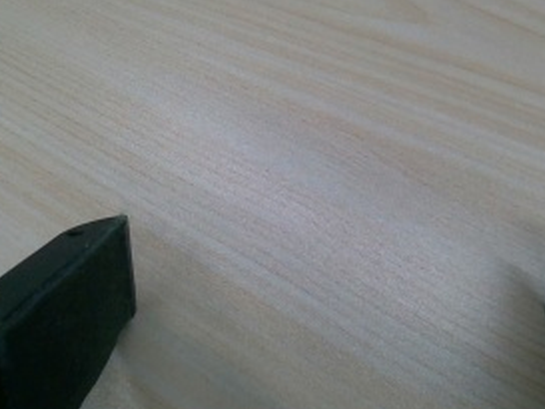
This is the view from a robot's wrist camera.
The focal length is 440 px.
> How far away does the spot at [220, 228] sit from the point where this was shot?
110 millimeters
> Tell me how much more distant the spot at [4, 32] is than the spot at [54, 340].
83 millimeters
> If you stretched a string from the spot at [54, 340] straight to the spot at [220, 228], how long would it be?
54 millimeters
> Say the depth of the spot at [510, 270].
101 millimeters
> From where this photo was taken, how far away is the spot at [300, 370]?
95 millimeters
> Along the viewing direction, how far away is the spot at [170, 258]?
107 millimeters
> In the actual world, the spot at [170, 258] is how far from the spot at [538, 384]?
87 millimeters
